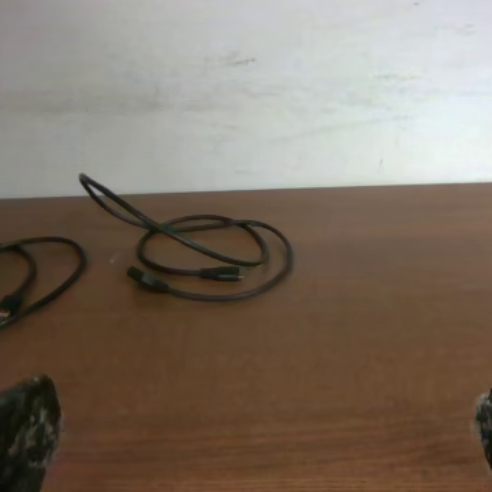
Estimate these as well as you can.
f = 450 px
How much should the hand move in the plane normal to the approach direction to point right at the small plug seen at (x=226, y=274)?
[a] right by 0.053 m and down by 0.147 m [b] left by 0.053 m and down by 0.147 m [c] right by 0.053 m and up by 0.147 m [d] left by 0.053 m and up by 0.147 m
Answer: b
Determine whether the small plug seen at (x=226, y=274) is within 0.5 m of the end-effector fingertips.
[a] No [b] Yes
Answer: b
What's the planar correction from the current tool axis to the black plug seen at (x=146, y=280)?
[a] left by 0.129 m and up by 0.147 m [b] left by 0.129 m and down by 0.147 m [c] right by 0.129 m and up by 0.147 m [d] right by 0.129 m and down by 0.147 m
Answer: b
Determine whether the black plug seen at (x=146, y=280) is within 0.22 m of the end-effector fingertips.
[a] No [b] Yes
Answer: a
